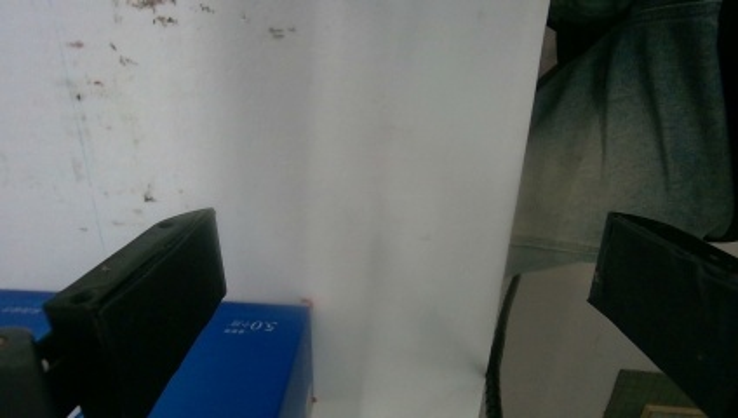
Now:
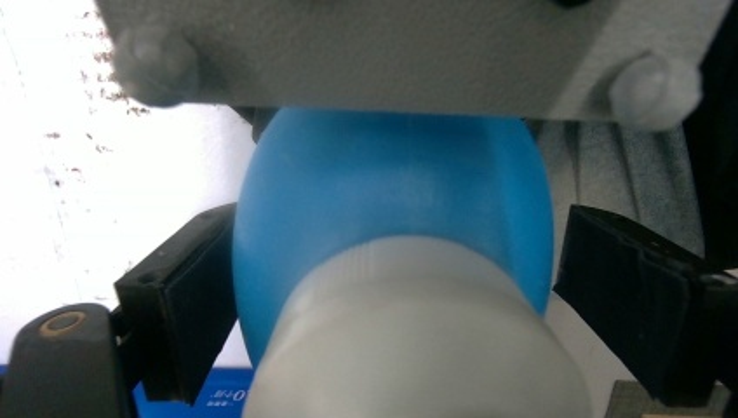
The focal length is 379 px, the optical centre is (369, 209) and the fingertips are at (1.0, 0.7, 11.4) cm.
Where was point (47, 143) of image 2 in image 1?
[70, 53]
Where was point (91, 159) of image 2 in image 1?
[114, 72]
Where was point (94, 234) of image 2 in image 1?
[115, 154]
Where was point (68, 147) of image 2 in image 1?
[91, 57]
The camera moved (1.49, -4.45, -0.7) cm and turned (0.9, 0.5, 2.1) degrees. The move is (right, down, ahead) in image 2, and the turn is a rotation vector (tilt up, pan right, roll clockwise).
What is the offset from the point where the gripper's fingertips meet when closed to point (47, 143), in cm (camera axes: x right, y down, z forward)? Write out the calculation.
In image 1: (70, 53)
Lens distortion: small
Without the rotation = (70, 53) rotated by (-0.9, -0.5, -2.1) degrees = (61, 70)
Parallax in y = 70 - 143 = -73 px
Pixels from centre = 70 - 209 = -139 px
Depth = (focal length * move down - pixels from centre * move ahead) / parallax = (379 * (-4.45) - (-139) * (-0.7)) / (-73) = (-1686.55 - 97.3) / (-73) = -1783.85 / (-73) = 24.4 cm
Right of the camera ≈ -20.9 cm
Down from the camera ≈ -4.3 cm
Offset = (right, down, depth) - fingertips = (-20.9, -4.3, 24.4) - (1.0, 0.7, 11.4) = (-21.9, -5.0, 13.0) cm
Would closing now pinch that exact spot? no
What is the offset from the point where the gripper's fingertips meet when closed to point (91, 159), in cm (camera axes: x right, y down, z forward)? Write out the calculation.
In image 1: (114, 72)
Lens distortion: small
Without the rotation = (114, 72) rotated by (-0.9, -0.5, -2.1) degrees = (106, 87)
Parallax in y = 87 - 159 = -72 px
Pixels from centre = 87 - 209 = -122 px
Depth = (focal length * move down - pixels from centre * move ahead) / parallax = (379 * (-4.45) - (-122) * (-0.7)) / (-72) = (-1686.55 - 85.4) / (-72) = -1771.95 / (-72) = 24.6 cm
Right of the camera ≈ -18.2 cm
Down from the camera ≈ -3.3 cm
Offset = (right, down, depth) - fingertips = (-18.2, -3.3, 24.6) - (1.0, 0.7, 11.4) = (-19.2, -4.0, 13.2) cm
Would closing now pinch that exact spot? no
